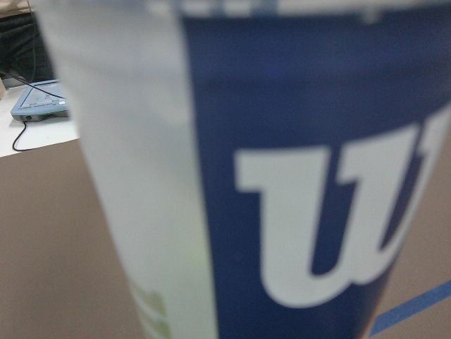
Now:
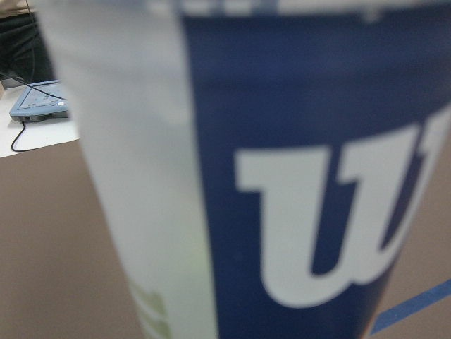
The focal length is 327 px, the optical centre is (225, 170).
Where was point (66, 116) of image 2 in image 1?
[67, 116]
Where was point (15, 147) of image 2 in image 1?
[16, 147]
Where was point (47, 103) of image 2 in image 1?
[48, 102]
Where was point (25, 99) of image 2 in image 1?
[26, 98]
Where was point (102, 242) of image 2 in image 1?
[103, 242]
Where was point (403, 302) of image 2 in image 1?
[405, 302]
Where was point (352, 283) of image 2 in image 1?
[351, 283]
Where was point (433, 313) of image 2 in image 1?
[435, 313]
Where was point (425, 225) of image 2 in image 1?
[428, 225]
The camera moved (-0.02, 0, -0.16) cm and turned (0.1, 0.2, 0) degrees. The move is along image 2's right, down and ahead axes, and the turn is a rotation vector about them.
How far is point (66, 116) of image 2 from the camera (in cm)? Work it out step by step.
In image 1: (67, 116)
Lens distortion: small
Without the rotation = (67, 116) rotated by (-0.1, -0.2, 0) degrees = (66, 116)
Shift in x = 66 - 66 = 0 px, too small to triangulate
Estimated depth ≈ 81.5 cm
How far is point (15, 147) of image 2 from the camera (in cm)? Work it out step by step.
In image 1: (16, 147)
Lens distortion: small
Without the rotation = (16, 147) rotated by (-0.1, -0.2, 0) degrees = (14, 148)
Shift in x = 14 - 15 = -1 px, too small to triangulate
Estimated depth ≈ 71.1 cm
